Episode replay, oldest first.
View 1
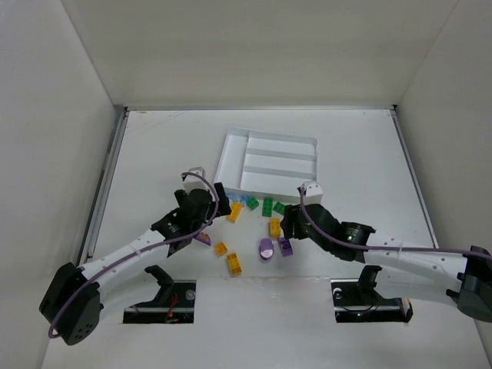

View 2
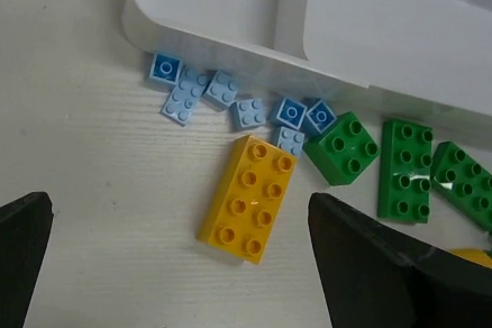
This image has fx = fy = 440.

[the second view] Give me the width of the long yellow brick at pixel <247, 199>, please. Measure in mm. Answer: 36 millimeters.
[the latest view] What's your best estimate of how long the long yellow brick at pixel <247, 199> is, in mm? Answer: 62 millimeters.
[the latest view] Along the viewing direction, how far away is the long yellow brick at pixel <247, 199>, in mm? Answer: 237 millimeters.
